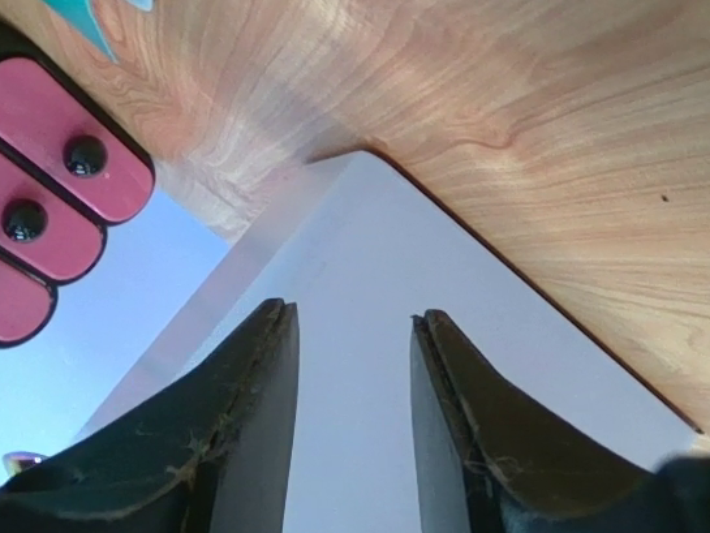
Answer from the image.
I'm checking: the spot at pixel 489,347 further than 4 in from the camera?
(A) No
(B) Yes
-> B
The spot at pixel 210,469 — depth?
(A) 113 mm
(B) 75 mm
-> B
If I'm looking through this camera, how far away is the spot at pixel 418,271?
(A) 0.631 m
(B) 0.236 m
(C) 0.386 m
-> B
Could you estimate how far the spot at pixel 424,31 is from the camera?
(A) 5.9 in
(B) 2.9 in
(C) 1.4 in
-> A
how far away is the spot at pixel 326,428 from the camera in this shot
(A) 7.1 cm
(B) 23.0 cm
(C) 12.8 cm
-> B
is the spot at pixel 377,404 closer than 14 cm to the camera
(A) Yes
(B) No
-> B
